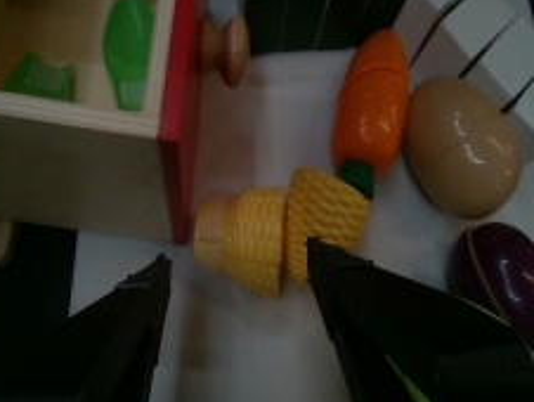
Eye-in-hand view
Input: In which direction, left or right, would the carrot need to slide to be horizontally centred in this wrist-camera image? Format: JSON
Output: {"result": "left"}
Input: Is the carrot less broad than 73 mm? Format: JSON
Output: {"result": true}
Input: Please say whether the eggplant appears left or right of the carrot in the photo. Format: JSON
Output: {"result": "right"}
